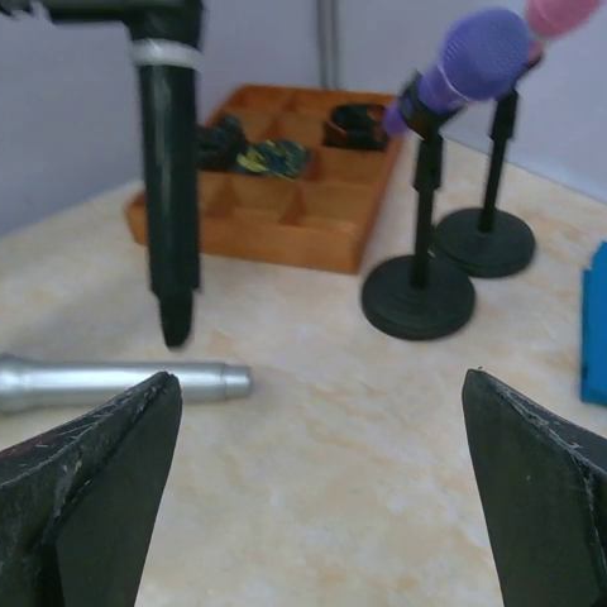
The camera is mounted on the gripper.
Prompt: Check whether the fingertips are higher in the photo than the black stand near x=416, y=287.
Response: No

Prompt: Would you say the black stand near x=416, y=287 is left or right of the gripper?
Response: Right

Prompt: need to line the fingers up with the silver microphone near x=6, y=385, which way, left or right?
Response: Left

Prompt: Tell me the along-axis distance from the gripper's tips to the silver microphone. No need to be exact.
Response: Approx. 15 cm

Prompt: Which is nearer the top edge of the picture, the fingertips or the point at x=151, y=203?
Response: The point at x=151, y=203

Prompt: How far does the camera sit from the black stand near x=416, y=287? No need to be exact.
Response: Approx. 52 cm

